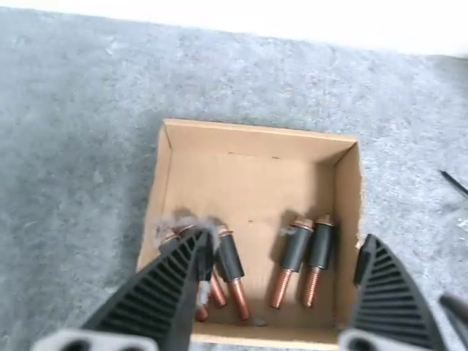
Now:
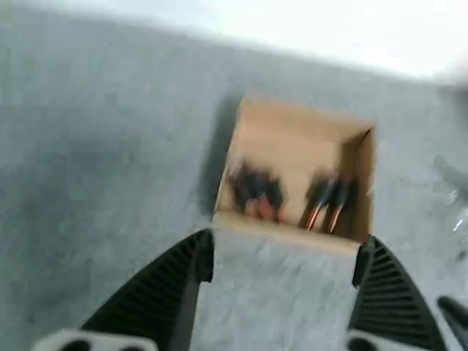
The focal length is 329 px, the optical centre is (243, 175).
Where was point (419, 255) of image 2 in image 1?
hidden
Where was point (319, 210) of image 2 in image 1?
[290, 277]
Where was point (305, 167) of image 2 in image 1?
[264, 210]
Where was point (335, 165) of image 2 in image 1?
[306, 201]
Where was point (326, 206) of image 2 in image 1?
[299, 268]
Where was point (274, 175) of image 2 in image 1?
[222, 229]
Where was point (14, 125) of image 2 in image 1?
out of view
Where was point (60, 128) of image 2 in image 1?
out of view
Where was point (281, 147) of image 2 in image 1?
[227, 184]
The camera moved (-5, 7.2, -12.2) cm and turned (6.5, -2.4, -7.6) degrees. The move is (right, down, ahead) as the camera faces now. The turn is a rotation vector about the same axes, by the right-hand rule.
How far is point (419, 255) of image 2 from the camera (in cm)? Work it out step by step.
Same point in image 1: hidden, so can't triangulate
Depth ≈ 36.1 cm
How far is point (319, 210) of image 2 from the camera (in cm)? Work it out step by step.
Same point in image 1: (290, 277)
Lens distortion: small
Corrected for the turn = (290, 277) rotated by (-6.5, 2.4, 7.6) degrees = (289, 327)
Parallax in y = 327 - 210 = 117 px
Pixels from centre = 327 - 175 = 152 px
Depth = (focal length · move down - pixels from centre · move ahead) / parallax = (329 · 7.2 - 152 · (-12.2)) / 117 = (2368.8 - (-1854.4)) / 117 = 4223.2 / 117 = 36.1 cm
